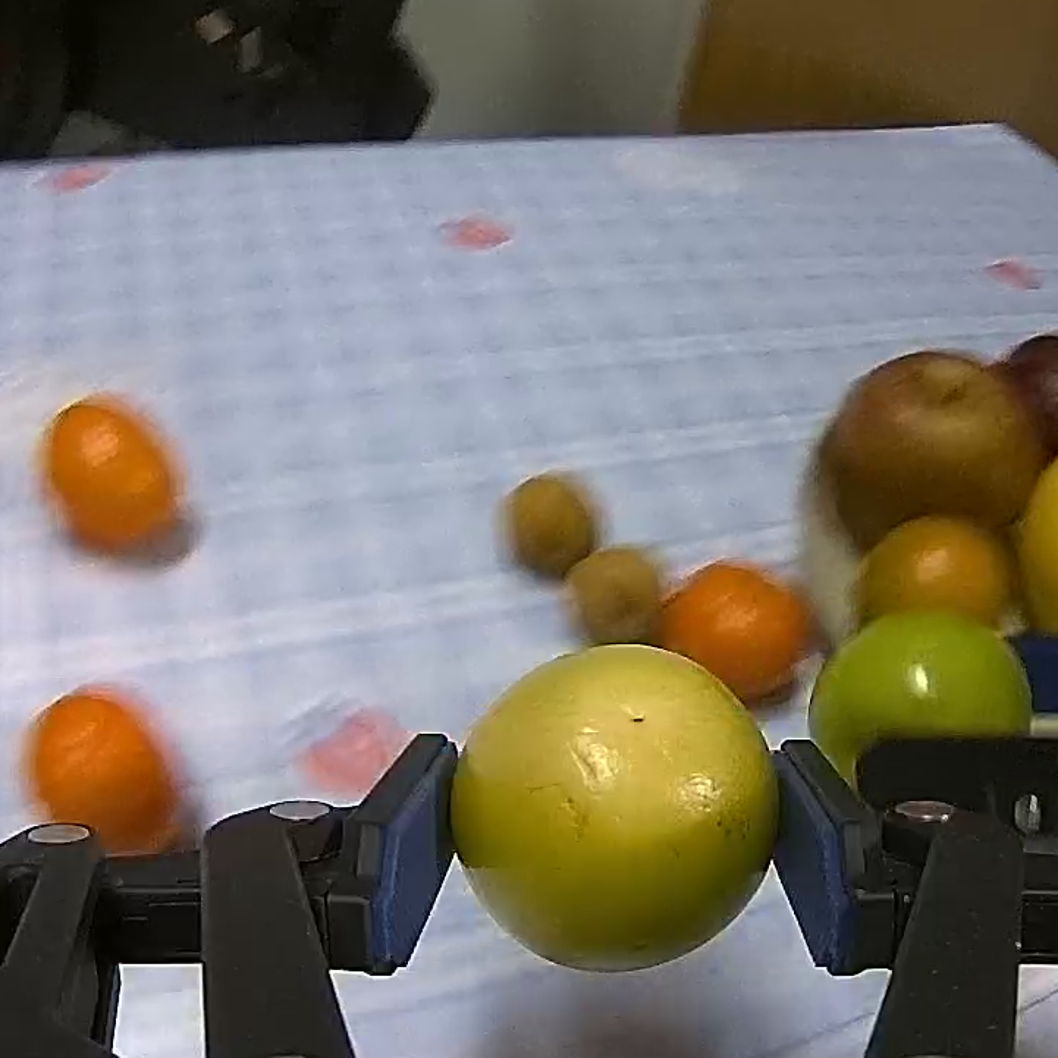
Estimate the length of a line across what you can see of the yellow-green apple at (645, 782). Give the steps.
Physical size ≈ 4.3 cm
Edges: (494, 919), (738, 699)
Size in pixels = √((738 - 494)² + (919 - 699)²) = 329 px
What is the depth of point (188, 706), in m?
0.252
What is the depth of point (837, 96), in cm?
69.4
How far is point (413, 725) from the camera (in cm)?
26.3
